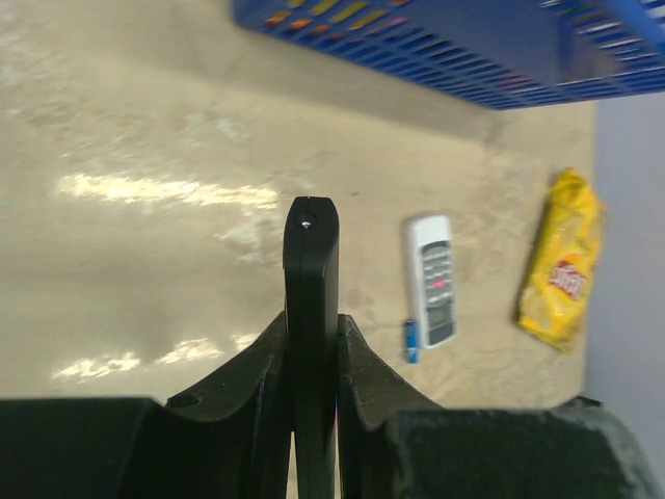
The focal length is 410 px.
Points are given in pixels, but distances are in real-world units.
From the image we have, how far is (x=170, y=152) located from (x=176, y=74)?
0.051 meters

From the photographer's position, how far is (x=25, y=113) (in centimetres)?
21.7

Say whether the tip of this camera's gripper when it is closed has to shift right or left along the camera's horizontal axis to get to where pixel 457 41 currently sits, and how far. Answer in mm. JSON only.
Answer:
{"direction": "right", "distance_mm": 90}

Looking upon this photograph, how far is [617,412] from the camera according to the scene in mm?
675

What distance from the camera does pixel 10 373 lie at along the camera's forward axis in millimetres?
219

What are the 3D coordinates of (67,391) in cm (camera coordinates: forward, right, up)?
(23.5, -16.0, -8.1)

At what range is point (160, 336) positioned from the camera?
0.265 m

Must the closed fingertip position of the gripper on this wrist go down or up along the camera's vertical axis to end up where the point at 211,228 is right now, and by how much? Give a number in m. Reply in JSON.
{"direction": "up", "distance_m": 0.042}

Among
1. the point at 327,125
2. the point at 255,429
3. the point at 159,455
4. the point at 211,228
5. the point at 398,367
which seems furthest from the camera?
the point at 398,367

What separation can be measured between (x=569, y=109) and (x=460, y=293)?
0.351 m

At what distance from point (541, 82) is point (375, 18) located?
0.606 ft

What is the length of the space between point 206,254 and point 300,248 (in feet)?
0.690

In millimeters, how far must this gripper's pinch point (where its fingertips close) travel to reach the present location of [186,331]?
162

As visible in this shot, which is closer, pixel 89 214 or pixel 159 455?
pixel 159 455

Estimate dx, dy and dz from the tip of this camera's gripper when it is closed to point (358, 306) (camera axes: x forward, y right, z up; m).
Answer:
(0.219, 0.026, -0.024)

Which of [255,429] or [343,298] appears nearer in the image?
[255,429]

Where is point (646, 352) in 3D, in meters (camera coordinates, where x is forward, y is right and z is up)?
(0.637, 0.490, -0.159)

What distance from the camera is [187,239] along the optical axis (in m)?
0.272

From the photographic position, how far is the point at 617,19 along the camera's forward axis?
212 mm

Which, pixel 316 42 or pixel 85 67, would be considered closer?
pixel 85 67

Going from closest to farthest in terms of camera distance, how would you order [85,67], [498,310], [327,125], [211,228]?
[85,67], [211,228], [327,125], [498,310]

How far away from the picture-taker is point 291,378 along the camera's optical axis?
0.348 feet

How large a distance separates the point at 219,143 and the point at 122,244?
93mm

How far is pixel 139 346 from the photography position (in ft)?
0.846

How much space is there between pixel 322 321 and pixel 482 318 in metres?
0.436

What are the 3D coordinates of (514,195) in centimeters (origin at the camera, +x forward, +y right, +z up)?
(51.2, 22.3, 7.2)

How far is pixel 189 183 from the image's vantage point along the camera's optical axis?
0.889 feet
